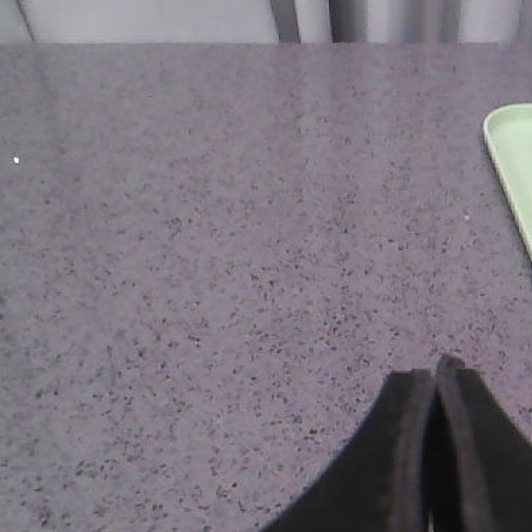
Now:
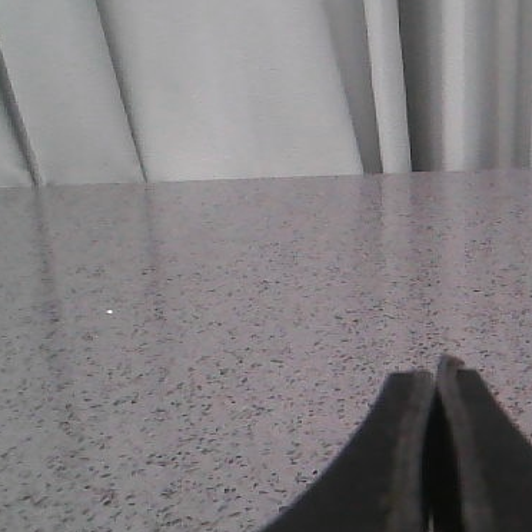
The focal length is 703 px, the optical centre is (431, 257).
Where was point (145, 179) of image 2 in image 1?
[32, 39]
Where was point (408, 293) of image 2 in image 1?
[324, 242]
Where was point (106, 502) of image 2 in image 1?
[44, 521]
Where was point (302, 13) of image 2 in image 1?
out of view
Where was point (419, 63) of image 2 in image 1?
out of view
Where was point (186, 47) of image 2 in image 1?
out of view
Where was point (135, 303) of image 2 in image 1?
[42, 248]
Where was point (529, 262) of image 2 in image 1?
[445, 199]
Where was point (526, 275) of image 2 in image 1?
[441, 219]
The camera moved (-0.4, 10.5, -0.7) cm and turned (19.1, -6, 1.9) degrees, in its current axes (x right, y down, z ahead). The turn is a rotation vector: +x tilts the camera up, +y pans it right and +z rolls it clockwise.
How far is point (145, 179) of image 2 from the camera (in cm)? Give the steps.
Match in image 1: (32, 39)
Lens distortion: small
Without the rotation = (32, 39) rotated by (-19.1, 6, -1.9) degrees = (136, 296)
Shift in y = 296 - 179 = 117 px
Pixels from centre = 296 - 257 = 39 px
Depth = (focal length * move down - pixels from centre * move ahead) / shift = (703 * 10.5 - 39 * (-0.7)) / 117 = (7381.5 - (-27.3)) / 117 = 7408.8 / 117 = 63.3 cm
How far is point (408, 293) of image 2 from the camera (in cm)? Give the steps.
Match in image 1: (324, 242)
Lens distortion: small
Without the rotation = (324, 242) rotated by (-19.1, 6, -1.9) degrees = (399, 485)
Shift in y = 485 - 293 = 192 px
Pixels from centre = 485 - 257 = 228 px
Depth = (focal length * move down - pixels from centre * move ahead) / shift = (703 * 10.5 - 228 * (-0.7)) / 192 = (7381.5 - (-159.6)) / 192 = 7541.1 / 192 = 39.3 cm
